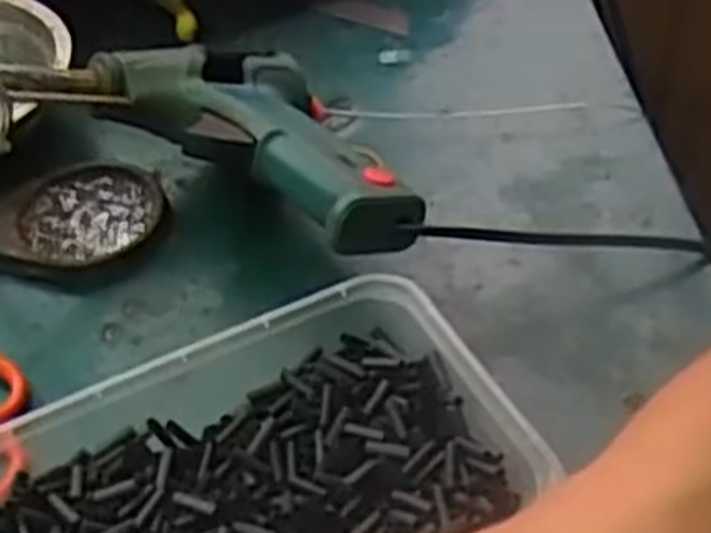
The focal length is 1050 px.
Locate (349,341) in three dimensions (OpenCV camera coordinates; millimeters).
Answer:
(-2, 26, 368)

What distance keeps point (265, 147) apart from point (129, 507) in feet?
0.487

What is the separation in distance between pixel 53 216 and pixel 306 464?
0.177 metres

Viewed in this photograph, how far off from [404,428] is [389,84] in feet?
0.691

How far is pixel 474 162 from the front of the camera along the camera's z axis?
466 millimetres

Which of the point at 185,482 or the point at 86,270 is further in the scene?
the point at 86,270

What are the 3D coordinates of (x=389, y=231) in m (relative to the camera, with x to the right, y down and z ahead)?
(0.012, -0.013, 0.386)

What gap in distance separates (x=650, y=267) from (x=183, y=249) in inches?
7.43

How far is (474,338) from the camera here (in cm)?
39.9

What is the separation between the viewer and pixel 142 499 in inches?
13.15

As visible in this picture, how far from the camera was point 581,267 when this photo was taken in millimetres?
418

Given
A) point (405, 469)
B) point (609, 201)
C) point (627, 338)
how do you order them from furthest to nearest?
1. point (609, 201)
2. point (627, 338)
3. point (405, 469)

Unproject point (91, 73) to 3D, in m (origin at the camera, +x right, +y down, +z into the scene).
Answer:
(-0.107, -0.078, 0.423)

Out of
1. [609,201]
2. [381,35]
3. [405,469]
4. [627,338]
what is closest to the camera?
[405,469]

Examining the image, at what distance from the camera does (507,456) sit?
32.8 centimetres

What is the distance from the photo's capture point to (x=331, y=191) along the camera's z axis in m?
0.388

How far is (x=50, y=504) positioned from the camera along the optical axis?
33.0cm

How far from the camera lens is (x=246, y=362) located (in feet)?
1.186

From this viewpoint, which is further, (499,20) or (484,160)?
(499,20)

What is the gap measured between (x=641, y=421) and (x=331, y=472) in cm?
11.2

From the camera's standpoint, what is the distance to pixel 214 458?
1.153 feet

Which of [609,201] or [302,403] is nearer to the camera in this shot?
[302,403]

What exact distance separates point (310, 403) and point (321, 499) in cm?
3.5
